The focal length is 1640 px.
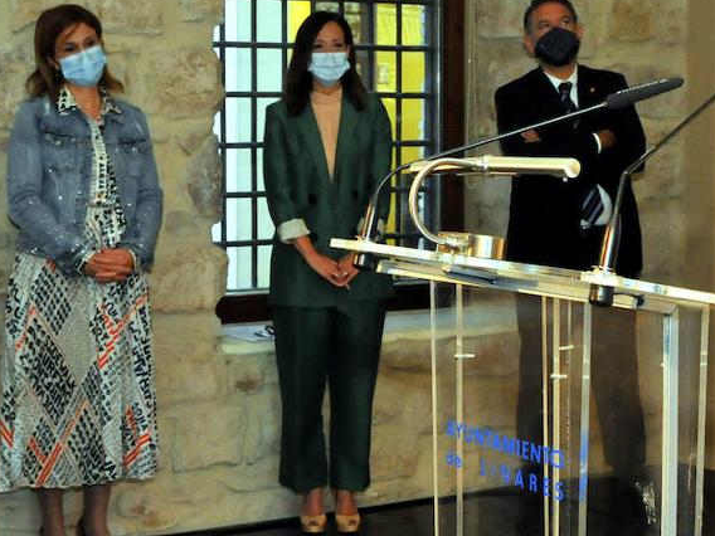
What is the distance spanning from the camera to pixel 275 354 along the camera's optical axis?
5.63 metres

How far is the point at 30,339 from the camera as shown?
4927 mm

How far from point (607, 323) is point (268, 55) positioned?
3.91 m

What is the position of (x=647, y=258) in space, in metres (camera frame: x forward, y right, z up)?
(6.35, 1.13, 0.04)

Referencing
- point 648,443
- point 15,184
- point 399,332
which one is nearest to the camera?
point 648,443

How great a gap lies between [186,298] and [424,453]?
1055mm

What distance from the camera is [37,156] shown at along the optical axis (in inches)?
193

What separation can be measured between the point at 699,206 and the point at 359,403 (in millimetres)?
1758

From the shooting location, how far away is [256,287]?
20.3 feet

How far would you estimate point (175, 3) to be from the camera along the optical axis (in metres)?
5.42

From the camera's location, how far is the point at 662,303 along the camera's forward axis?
2174 mm

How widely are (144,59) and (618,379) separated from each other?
327 cm

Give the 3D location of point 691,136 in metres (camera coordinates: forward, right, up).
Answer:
(6.35, 1.31, 0.52)

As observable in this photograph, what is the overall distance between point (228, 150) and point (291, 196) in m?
0.79

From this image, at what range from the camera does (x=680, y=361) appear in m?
2.28

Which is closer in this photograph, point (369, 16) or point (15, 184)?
point (15, 184)

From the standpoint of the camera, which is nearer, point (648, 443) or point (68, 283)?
point (648, 443)

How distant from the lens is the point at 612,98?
2.23m

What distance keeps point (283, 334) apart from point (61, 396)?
0.80 meters

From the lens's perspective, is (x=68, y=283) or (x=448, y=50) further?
(x=448, y=50)

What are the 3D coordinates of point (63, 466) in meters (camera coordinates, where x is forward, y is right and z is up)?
(4.95, -0.86, -0.59)

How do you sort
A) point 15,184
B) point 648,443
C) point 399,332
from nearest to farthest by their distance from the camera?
point 648,443 < point 15,184 < point 399,332

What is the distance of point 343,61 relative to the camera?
539cm
